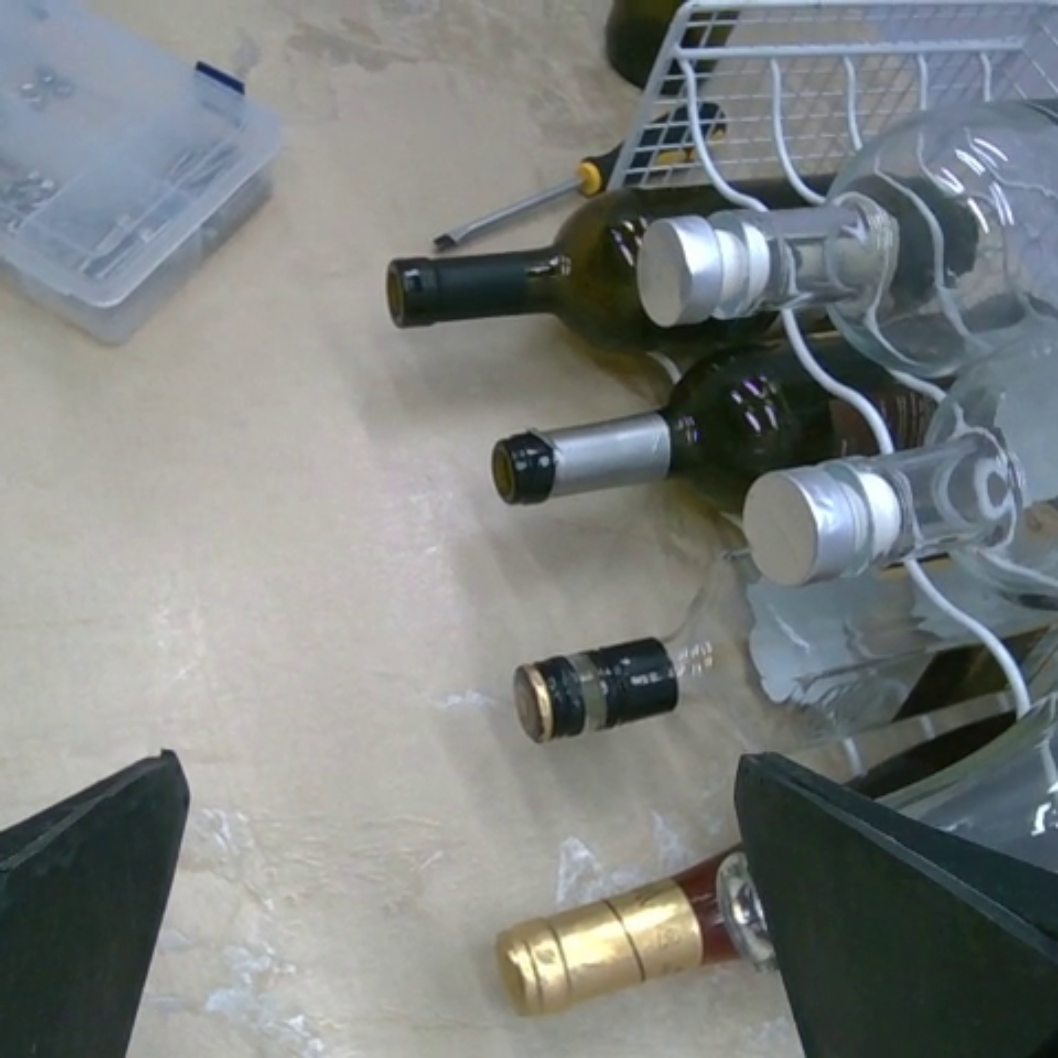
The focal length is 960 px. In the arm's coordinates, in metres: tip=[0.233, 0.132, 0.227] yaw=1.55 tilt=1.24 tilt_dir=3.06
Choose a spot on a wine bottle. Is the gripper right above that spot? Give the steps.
Wine bottle: pixel (565, 281)
Going straight down, the gripper lands at: (342, 936)
Offset right in the image: about 0.077 m
Offset up in the image: about 0.263 m
Image right, in the arm's axes = (cos(yaw), sin(yaw)) = (cos(1.55), sin(1.55)) = (0.021, 1.000)
Image up, in the arm's axes = (-sin(yaw), cos(yaw)) = (-1.000, 0.021)
Move = offset right * image right + offset up * image up = 0.077 * (0.021, 1.000) + 0.263 * (-1.000, 0.021) = (-0.261, 0.083) m
Goal = tip + move = (0.233, 0.132) + (-0.261, 0.083) = (-0.028, 0.215) m
Length of the move = sqrt((-0.261)^2 + 0.083^2) = 0.274 m
Lined up (within 0.02 m)? 0.274 >= 0.02, so no
